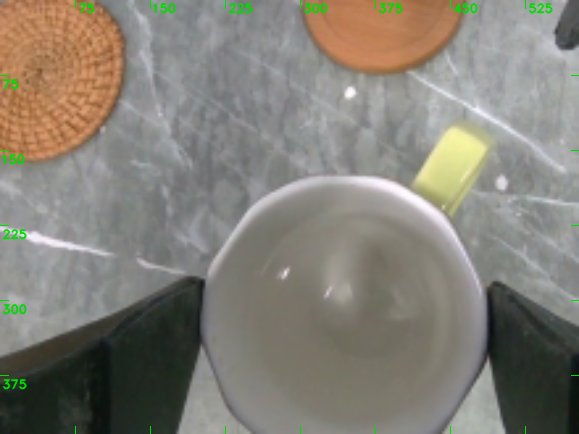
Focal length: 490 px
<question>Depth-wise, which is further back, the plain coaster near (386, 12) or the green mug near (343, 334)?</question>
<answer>plain coaster</answer>
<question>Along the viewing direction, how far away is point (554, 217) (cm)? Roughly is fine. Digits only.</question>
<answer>23</answer>
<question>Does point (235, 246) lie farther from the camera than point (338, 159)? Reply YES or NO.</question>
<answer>NO.</answer>
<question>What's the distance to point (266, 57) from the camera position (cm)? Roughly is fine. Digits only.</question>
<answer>28</answer>
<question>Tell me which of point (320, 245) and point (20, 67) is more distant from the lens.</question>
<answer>point (20, 67)</answer>
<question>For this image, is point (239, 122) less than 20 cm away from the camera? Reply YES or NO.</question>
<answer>NO.</answer>
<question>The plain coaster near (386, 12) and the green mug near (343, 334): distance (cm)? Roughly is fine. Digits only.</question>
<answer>19</answer>
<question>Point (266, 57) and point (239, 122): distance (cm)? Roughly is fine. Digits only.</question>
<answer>4</answer>
